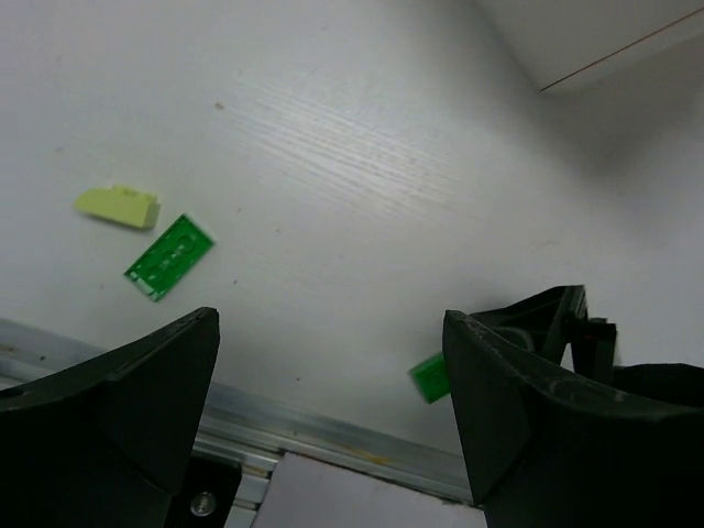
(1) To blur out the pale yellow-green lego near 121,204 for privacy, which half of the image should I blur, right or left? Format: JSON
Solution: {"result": "left"}
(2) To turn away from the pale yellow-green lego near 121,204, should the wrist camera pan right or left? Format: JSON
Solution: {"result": "right"}
